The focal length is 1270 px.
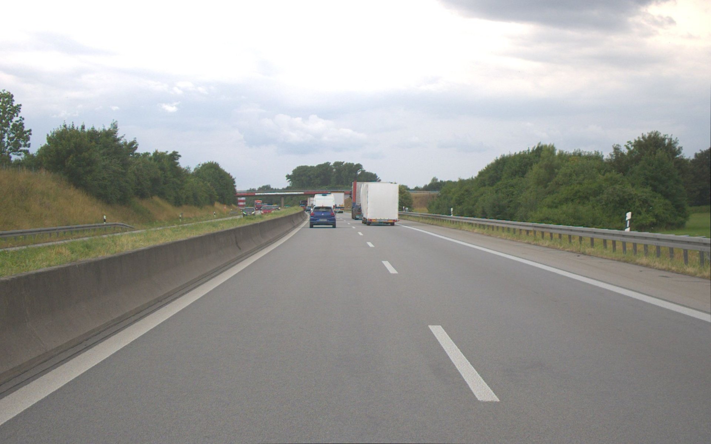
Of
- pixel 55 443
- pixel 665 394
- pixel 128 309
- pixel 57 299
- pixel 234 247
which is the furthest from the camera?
pixel 234 247

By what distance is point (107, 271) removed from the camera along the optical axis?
15.8 meters

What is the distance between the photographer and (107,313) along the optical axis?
50.0 feet

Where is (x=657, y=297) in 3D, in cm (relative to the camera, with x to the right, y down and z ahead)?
(486, 127, 2026)

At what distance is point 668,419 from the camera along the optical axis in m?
8.95

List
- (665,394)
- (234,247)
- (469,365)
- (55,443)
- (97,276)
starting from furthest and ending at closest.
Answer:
(234,247) → (97,276) → (469,365) → (665,394) → (55,443)

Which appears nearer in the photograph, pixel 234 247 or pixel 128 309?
pixel 128 309

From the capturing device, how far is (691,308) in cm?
1842

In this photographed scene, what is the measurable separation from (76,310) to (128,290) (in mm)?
3124

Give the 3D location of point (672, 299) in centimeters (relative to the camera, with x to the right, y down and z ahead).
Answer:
(504, 129, 2003)

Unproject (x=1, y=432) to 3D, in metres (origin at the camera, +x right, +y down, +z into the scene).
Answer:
(-2.35, 1.43, 8.48)

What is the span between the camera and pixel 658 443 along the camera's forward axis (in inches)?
322

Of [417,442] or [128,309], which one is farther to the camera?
[128,309]

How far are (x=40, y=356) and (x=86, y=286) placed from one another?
2.94 meters

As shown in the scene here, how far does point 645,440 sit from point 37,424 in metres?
4.09

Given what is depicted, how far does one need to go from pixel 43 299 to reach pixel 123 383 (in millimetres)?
2221

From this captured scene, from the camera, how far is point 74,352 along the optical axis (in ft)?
42.5

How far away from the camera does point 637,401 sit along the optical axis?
979cm

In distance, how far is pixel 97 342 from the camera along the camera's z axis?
13802 mm

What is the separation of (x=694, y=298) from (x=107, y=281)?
9.56 m

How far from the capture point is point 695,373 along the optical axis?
11450mm

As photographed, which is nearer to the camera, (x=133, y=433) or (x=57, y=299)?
(x=133, y=433)

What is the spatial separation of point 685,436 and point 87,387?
489cm
